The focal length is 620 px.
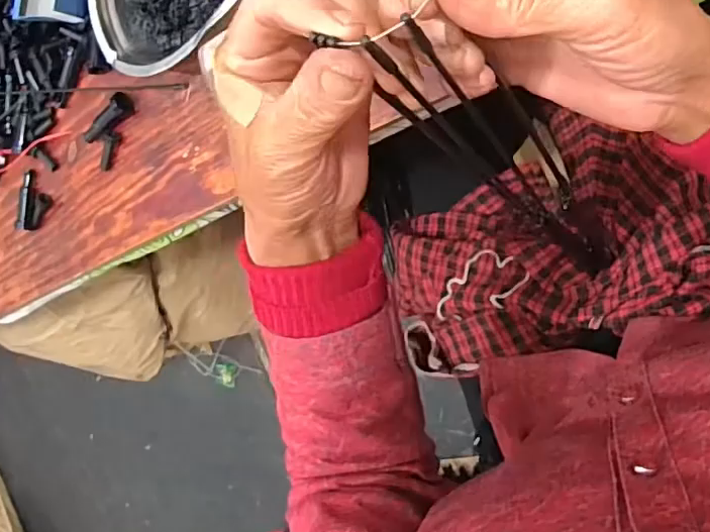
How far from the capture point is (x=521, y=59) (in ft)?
0.768

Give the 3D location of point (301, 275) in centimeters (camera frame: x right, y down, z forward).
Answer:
(-2.5, 0.5, 29.6)

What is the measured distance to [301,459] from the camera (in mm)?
372

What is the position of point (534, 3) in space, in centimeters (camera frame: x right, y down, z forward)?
(5.4, -8.1, 17.3)

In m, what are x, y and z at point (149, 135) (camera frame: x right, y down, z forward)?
(-0.198, -0.112, 0.557)

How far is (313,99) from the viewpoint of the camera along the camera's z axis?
0.644 feet

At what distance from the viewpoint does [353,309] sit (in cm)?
32.0

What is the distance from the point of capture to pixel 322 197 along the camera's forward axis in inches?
9.99

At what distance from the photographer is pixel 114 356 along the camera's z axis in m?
1.151

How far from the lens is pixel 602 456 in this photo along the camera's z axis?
0.280 m

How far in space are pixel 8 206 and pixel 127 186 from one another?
22.7 centimetres

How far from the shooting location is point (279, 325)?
12.49 inches

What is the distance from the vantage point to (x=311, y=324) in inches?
12.39

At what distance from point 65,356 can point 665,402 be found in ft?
3.622
